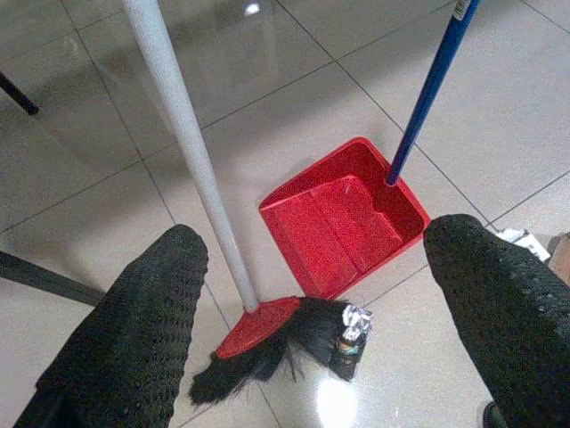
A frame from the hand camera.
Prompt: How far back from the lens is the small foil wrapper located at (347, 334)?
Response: Along the camera's viewing axis, the small foil wrapper located at (347, 334) is 644 mm out.

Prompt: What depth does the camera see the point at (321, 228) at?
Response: The camera's distance to the point at (321, 228) comes out to 750 mm.

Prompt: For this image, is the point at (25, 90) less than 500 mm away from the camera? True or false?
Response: false

